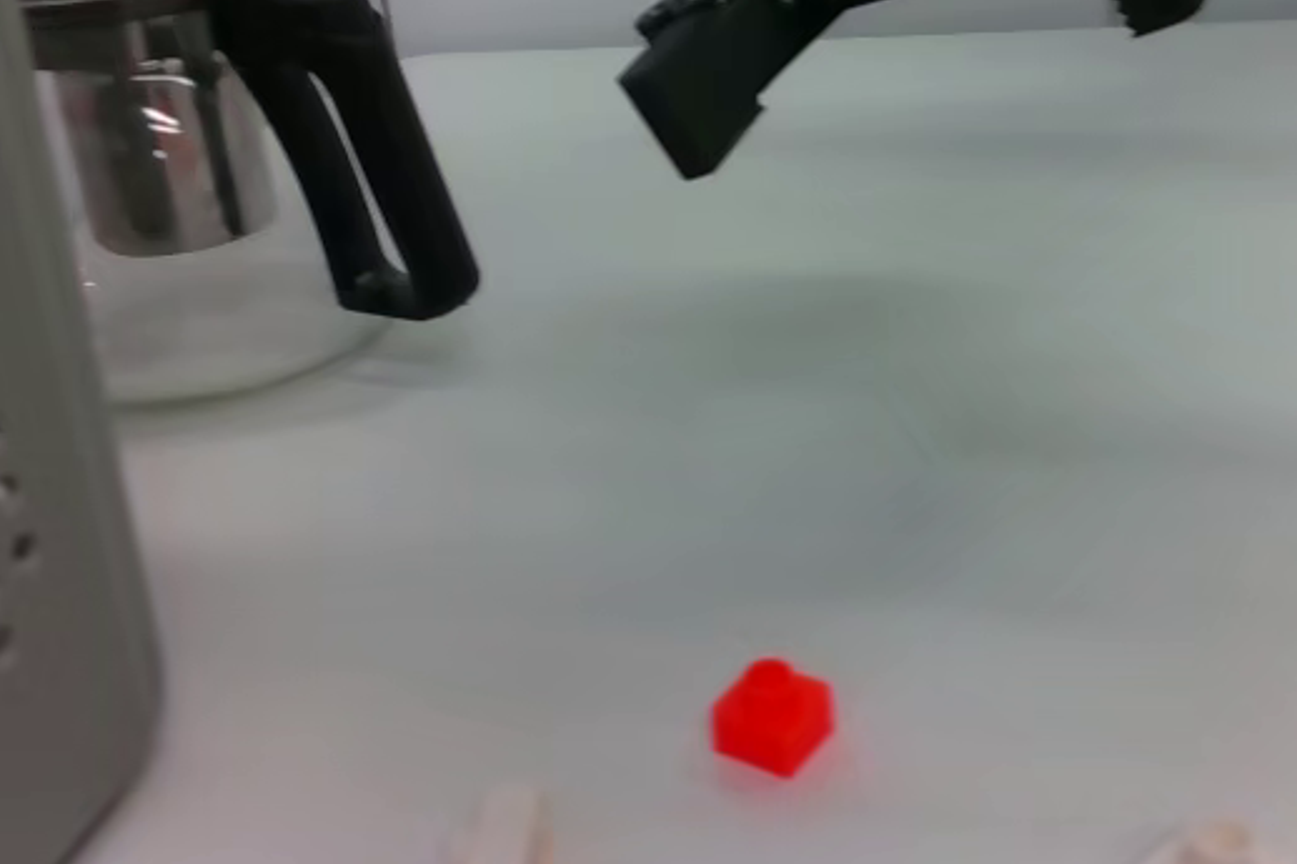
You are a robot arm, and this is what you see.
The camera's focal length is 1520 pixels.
Query: Would you mind estimating how wide the small red block is?
Result: 0.8 inches
Query: Where along the depth axis is the small red block, counting from the camera?
Result: 10.3 inches
